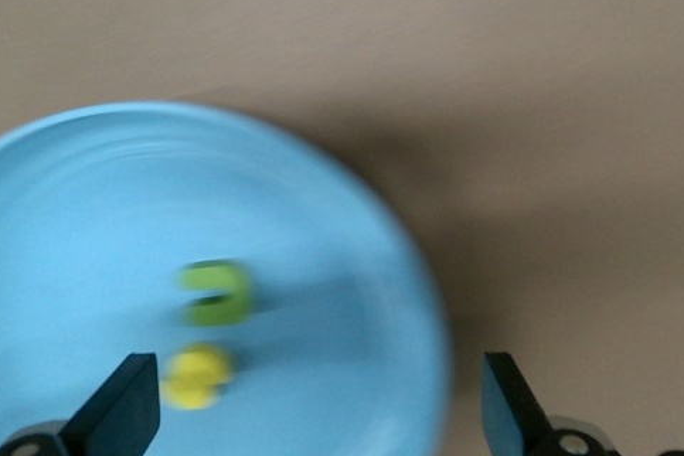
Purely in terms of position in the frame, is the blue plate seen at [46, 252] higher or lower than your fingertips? Higher.
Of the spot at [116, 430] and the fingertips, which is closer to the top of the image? The fingertips.
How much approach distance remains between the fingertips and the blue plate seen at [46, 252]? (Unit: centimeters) About 4.3 cm.
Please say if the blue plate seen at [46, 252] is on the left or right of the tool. Left.
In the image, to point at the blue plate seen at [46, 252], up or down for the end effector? Up.
